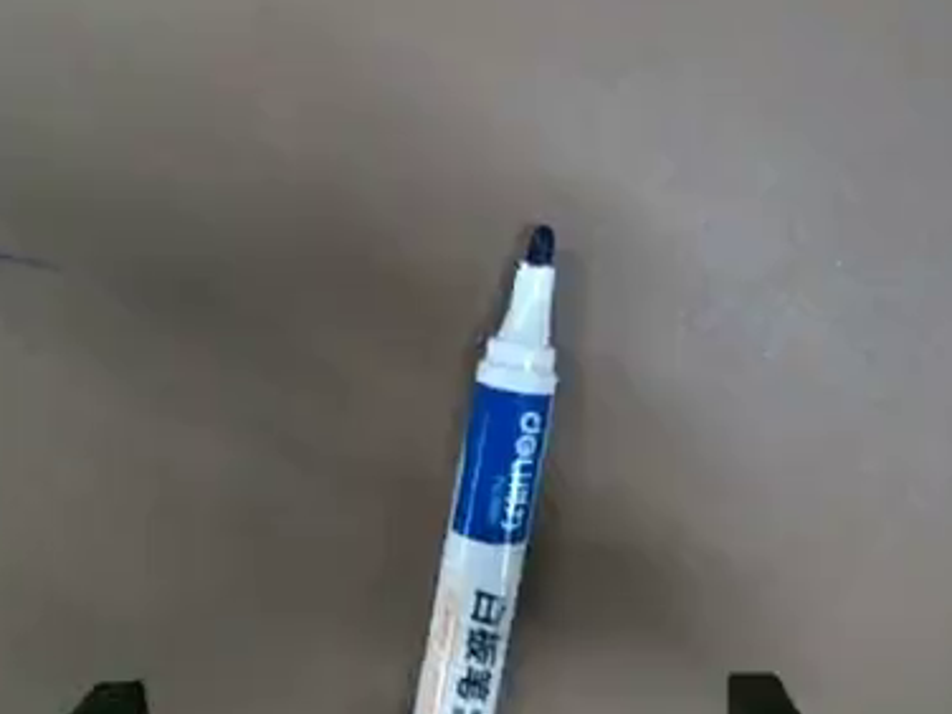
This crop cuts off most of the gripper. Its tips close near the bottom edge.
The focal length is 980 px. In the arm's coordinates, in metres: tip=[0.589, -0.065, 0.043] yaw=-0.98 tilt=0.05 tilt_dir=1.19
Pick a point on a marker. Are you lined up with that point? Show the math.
Marker: at (477, 651)
Going straight down, the gripper lands at: (460, 625)
Gap right in the image: about 0.003 m
Gap up in the image: about -0.004 m
Image right, in the arm's axes = (cos(yaw), sin(yaw)) = (cos(-0.98), sin(-0.98)) = (0.557, -0.830)
Image up, in the arm's axes = (-sin(yaw), cos(yaw)) = (0.830, 0.557)
Move = gap right * image right + gap up * image up = 0.003 * (0.557, -0.830) + (-0.004) * (0.830, 0.557) = (-0.002, -0.005) m
Target = tip + move = (0.589, -0.065) + (-0.002, -0.005) = (0.587, -0.070) m
Distance to move = sqrt((-0.002)^2 + (-0.005)^2) = 0.005 m
Lined up (within 0.02 m)? 0.005 < 0.02, so yes
